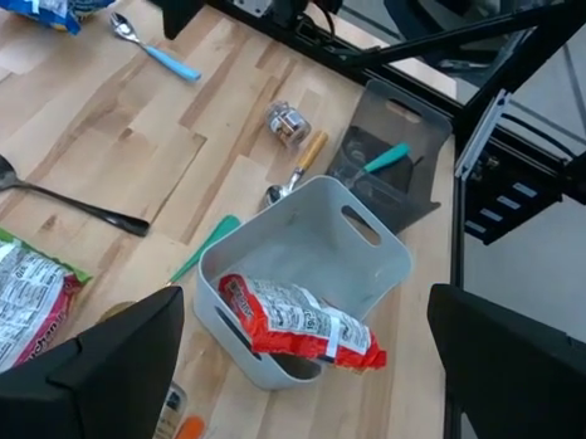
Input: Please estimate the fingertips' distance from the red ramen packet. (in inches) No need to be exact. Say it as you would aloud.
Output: Eight inches
